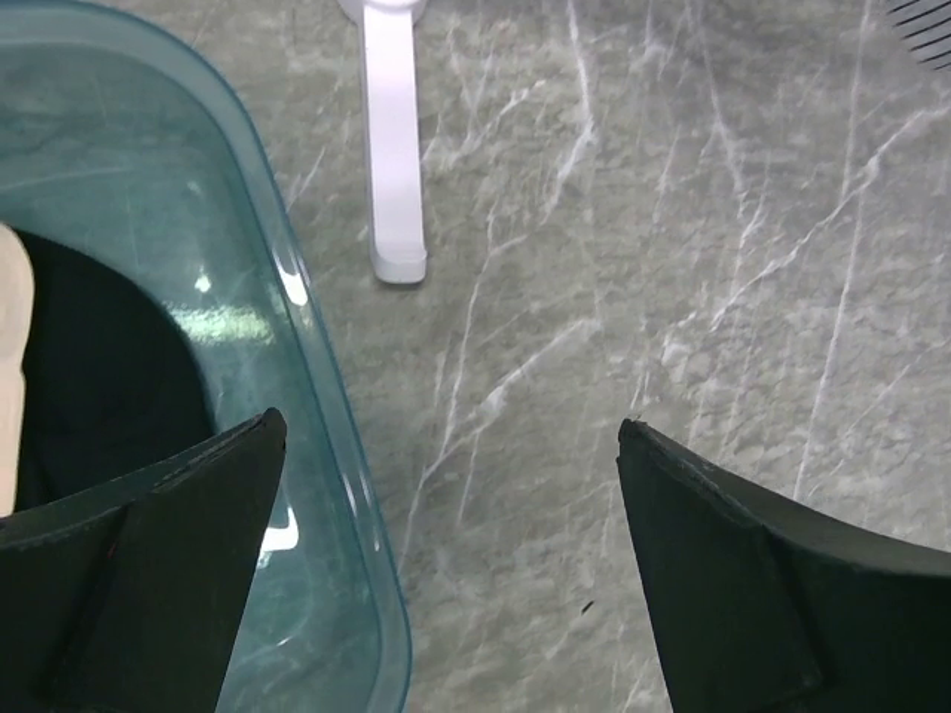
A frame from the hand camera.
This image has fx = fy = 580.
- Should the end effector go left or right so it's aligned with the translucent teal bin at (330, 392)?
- left
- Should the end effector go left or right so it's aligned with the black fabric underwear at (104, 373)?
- left
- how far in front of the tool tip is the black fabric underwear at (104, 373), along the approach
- about 0.095 m
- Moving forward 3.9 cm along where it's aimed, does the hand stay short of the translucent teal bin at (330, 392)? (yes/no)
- yes
